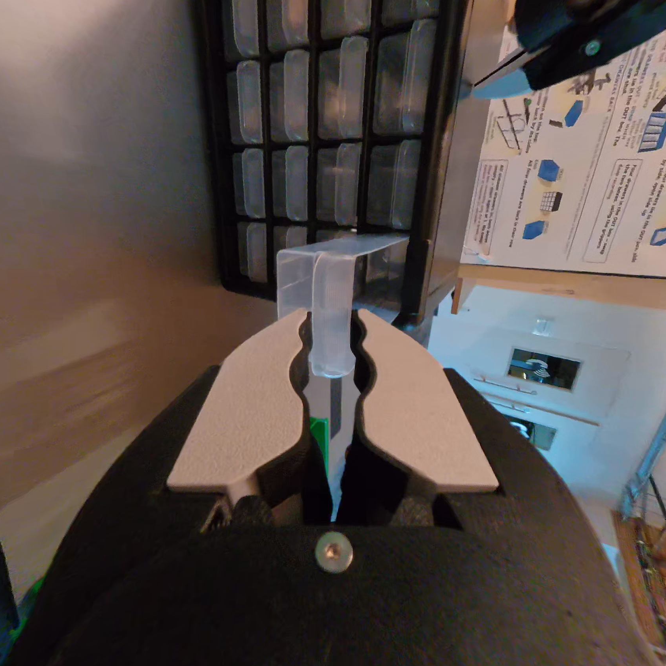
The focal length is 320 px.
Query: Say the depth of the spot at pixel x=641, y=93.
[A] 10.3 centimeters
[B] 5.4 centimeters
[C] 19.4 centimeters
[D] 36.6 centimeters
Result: [D] 36.6 centimeters
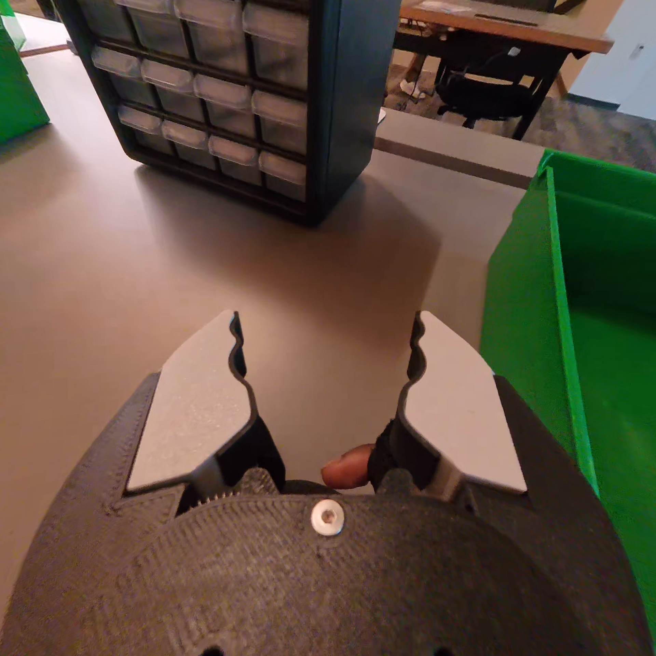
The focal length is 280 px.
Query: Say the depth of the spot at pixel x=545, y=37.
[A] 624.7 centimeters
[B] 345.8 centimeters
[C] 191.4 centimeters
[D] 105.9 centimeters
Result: [D] 105.9 centimeters
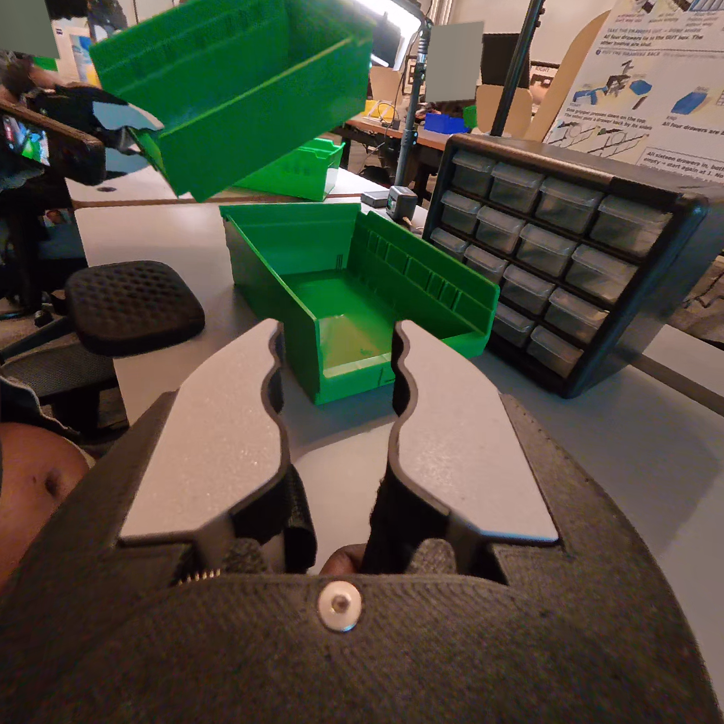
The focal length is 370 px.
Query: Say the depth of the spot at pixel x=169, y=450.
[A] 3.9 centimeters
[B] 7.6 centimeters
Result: [B] 7.6 centimeters
